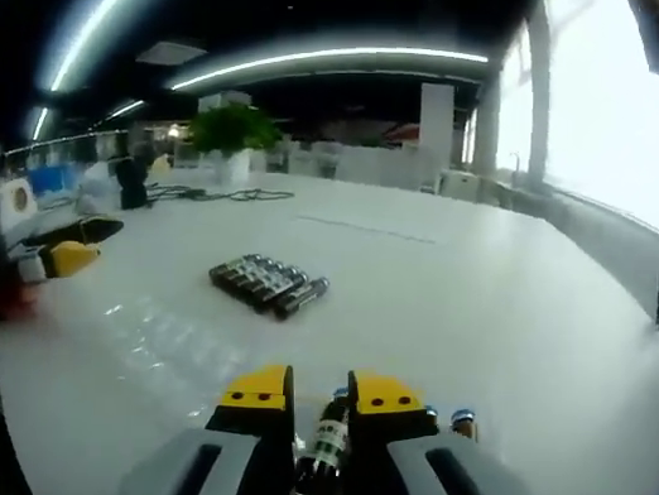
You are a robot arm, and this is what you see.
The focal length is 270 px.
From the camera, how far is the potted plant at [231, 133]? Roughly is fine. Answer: 33 inches.
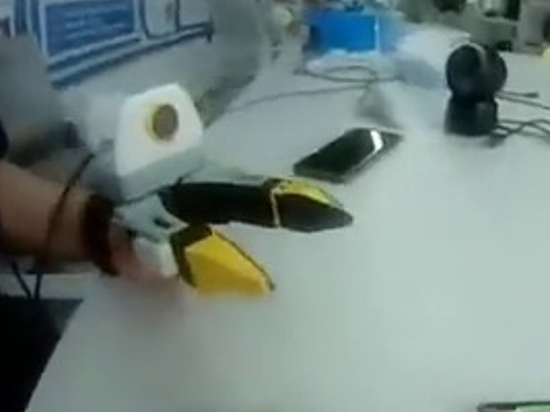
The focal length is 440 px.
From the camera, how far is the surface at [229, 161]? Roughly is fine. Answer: 23 inches.
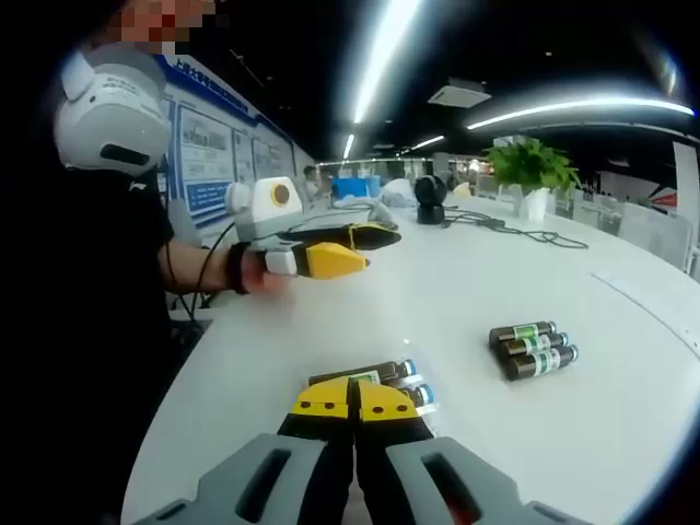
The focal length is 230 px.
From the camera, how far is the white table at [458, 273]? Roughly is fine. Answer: 12 inches.
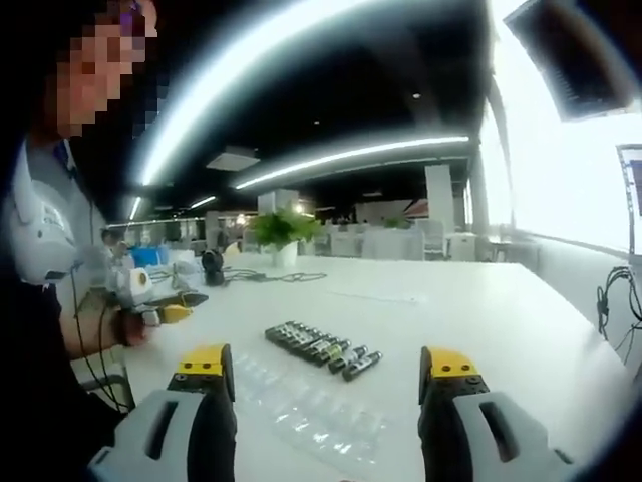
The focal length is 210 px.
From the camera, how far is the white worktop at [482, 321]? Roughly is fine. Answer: 13 inches.
